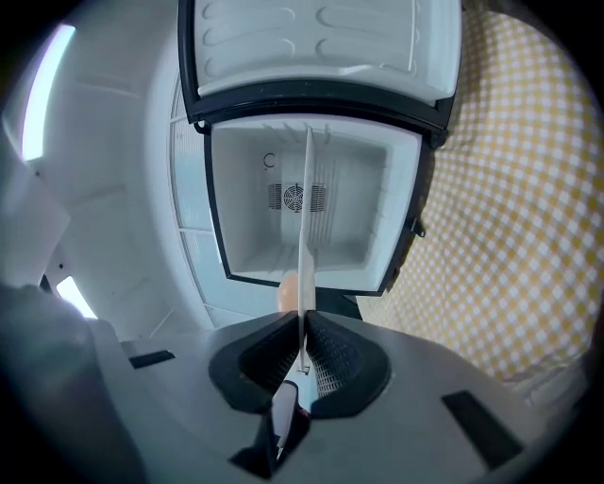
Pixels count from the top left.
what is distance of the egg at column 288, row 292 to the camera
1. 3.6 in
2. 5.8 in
2
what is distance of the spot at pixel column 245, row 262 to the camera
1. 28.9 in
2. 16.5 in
2
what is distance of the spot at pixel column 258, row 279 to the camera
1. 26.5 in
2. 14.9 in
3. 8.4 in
2
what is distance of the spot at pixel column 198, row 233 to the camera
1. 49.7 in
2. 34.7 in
1
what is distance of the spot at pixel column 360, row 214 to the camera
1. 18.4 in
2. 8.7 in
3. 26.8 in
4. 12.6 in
1
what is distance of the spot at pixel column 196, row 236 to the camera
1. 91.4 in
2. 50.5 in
2
